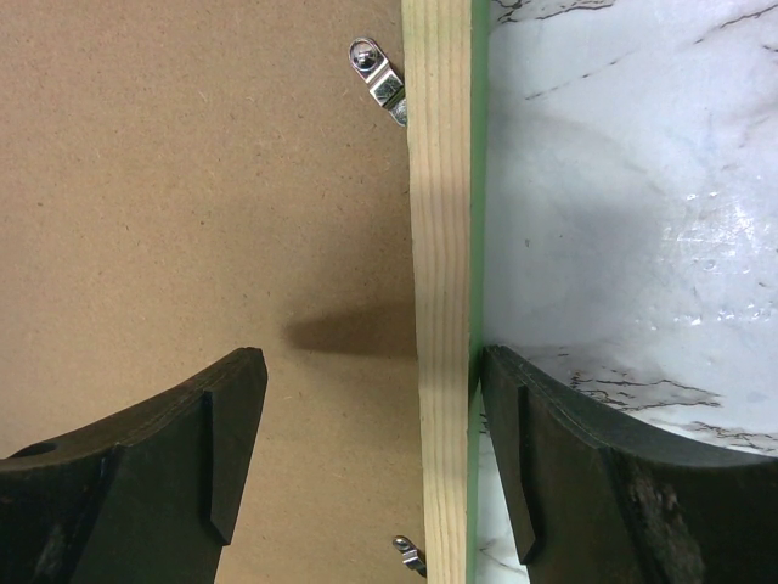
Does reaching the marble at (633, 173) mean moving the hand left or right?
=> Right
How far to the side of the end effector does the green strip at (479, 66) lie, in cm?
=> 2.6 cm to the right
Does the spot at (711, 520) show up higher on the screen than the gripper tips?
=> No
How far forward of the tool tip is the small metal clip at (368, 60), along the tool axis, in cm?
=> Approx. 4.0 cm
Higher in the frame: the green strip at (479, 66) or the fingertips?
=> The green strip at (479, 66)
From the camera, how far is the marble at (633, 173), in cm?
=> Approx. 11.6 cm
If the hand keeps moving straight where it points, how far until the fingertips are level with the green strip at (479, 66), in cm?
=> Approx. 2.9 cm
